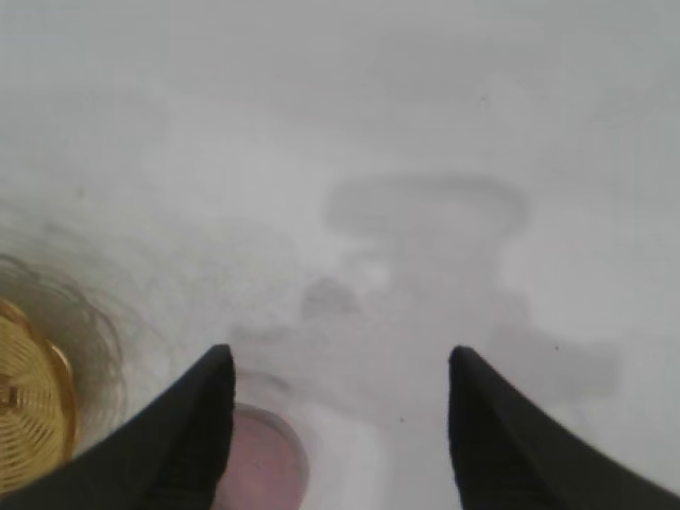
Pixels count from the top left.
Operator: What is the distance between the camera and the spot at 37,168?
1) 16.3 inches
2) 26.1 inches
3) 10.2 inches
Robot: 3)
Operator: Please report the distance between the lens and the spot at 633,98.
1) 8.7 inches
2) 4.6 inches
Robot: 1)
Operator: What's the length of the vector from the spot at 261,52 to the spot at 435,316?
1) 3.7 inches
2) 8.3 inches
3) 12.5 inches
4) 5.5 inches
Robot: 4)
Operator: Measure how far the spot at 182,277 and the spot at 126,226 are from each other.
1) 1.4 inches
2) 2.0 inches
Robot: 1)
